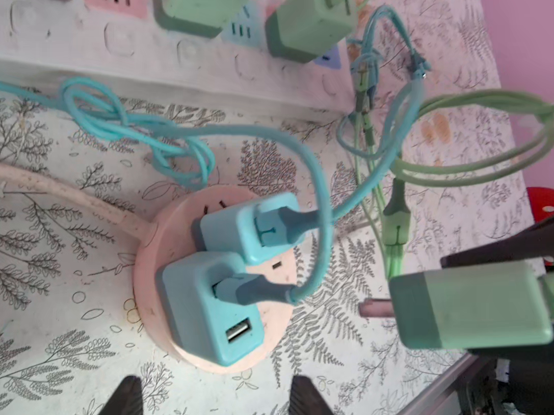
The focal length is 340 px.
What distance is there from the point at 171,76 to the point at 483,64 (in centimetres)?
58.5

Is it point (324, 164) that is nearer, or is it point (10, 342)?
point (10, 342)

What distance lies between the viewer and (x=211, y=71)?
0.205 metres

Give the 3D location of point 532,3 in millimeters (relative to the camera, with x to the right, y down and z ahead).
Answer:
(417, -321, 652)

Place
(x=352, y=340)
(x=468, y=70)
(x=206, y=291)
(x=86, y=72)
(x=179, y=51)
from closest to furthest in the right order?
(x=206, y=291)
(x=86, y=72)
(x=179, y=51)
(x=352, y=340)
(x=468, y=70)

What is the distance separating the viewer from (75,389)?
15.9 centimetres

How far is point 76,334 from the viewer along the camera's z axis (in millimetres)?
163

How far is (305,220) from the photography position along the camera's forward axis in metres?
0.138

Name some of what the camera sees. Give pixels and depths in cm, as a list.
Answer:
- round socket [151,249]: 17.4 cm
- green plug [473,304]: 13.6 cm

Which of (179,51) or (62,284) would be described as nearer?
(62,284)

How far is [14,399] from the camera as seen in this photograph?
142 millimetres

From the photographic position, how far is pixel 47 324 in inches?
6.07

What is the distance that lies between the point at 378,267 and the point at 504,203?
33.5 cm

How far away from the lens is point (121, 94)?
7.38 inches

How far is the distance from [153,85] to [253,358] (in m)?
0.157

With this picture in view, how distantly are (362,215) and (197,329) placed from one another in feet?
0.755

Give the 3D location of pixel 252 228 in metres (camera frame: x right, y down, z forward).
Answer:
(-0.013, 0.009, 0.154)

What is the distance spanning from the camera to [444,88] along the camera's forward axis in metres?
0.497
